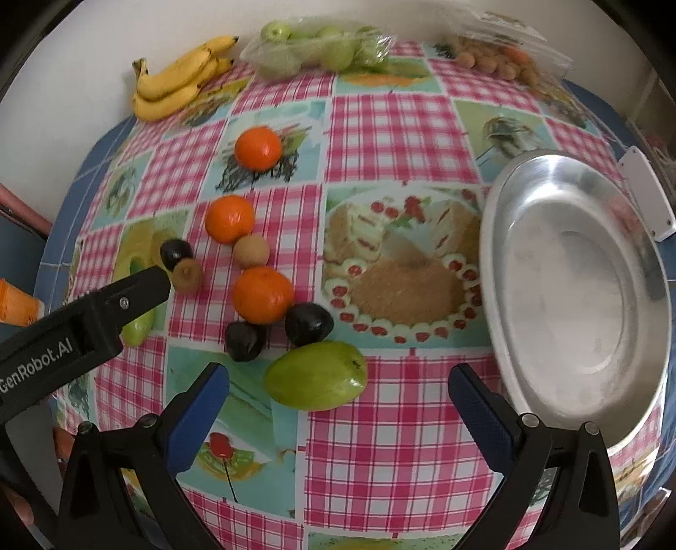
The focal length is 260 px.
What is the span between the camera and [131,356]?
0.176 m

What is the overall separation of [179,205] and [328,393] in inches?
8.65

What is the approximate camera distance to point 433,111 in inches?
7.52

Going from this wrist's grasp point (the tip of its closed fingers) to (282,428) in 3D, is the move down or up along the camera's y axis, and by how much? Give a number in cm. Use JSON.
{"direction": "down", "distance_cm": 4.9}

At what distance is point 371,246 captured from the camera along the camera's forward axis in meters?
0.166

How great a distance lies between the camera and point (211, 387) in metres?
0.087

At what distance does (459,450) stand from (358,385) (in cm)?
8.0

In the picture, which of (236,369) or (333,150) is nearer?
(236,369)

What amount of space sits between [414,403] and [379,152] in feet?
0.607

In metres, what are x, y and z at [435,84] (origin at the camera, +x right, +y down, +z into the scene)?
(0.108, -0.225, 0.201)

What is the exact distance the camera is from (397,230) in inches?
6.53

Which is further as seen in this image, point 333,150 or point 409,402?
point 333,150

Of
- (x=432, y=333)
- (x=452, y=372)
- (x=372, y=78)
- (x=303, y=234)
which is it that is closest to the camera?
(x=452, y=372)

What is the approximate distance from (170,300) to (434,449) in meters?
0.222

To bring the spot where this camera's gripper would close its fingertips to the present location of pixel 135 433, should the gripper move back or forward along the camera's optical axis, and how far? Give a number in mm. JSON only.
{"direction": "back", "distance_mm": 77}

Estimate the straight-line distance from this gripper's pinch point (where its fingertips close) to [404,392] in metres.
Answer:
0.046

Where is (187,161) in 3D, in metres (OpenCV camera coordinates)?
(-0.166, -0.143, 0.227)

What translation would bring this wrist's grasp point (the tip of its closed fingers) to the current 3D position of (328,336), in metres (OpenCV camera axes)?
(-0.006, -0.009, 0.026)

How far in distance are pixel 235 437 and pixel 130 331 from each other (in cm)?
11.3

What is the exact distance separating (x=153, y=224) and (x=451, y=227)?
0.272m

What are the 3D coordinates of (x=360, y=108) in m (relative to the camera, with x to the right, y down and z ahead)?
(0.022, -0.175, 0.204)

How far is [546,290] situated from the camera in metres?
0.138

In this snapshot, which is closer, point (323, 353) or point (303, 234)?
point (323, 353)

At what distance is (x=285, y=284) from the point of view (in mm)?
145

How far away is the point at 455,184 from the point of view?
0.168 m

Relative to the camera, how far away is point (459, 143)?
0.178 m

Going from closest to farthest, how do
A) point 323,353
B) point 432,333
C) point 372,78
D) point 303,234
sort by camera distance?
1. point 323,353
2. point 432,333
3. point 303,234
4. point 372,78
